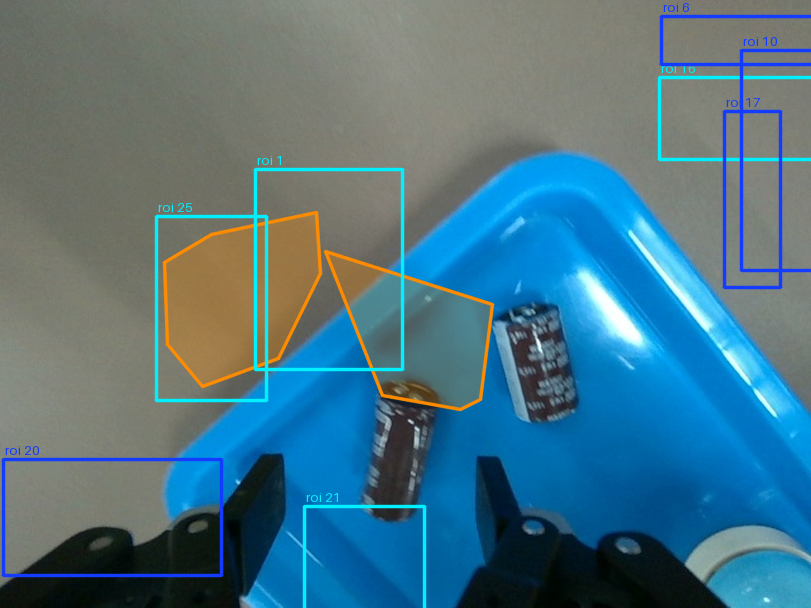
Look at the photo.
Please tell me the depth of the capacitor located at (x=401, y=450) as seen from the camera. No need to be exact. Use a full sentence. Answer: The capacitor located at (x=401, y=450) sits 22 cm from the camera.
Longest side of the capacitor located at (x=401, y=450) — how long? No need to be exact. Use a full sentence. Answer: Lengthwise, the capacitor located at (x=401, y=450) comes in at around 7 cm.
